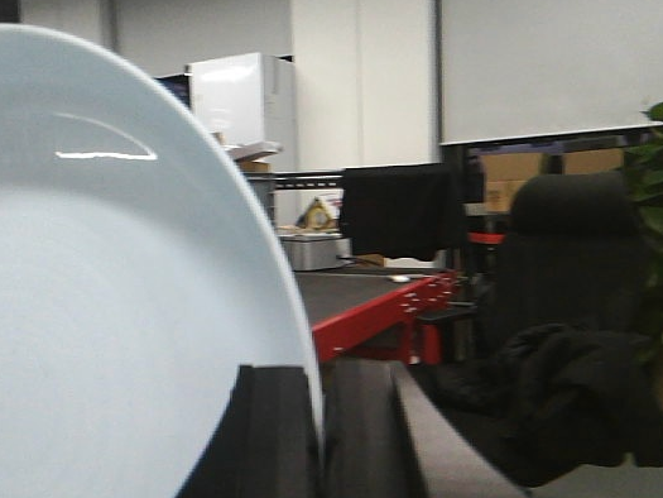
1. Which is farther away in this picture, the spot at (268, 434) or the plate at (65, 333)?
the plate at (65, 333)
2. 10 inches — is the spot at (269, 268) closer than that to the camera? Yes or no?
yes
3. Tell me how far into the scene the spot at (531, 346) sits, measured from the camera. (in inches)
67.8 inches
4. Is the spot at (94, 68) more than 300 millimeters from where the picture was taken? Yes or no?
no
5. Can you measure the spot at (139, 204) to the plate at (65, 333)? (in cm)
3.8 centimeters
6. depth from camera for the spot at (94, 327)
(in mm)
157 millimeters
